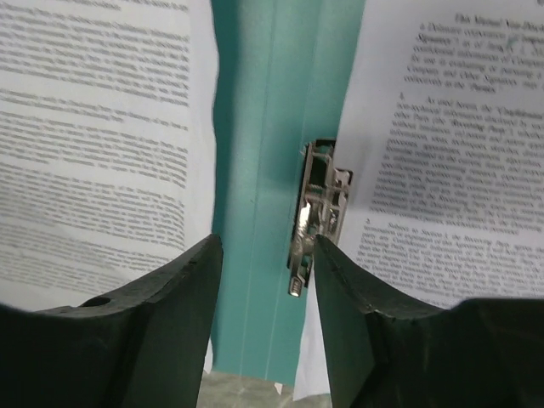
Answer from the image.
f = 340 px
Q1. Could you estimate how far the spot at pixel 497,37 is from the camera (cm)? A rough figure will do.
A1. 14 cm.

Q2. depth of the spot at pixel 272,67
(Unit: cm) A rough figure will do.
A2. 16 cm.

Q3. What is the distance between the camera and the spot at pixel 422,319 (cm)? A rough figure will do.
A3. 4 cm.

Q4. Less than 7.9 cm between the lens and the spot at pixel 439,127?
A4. No.

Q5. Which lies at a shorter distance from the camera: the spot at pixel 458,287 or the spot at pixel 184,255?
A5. The spot at pixel 184,255.

